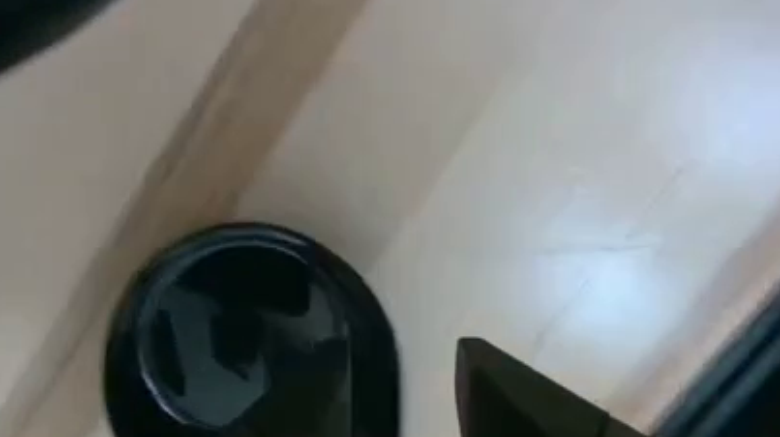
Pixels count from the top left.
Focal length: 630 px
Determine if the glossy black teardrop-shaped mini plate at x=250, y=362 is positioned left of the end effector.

yes

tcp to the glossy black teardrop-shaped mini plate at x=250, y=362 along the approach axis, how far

about 7mm

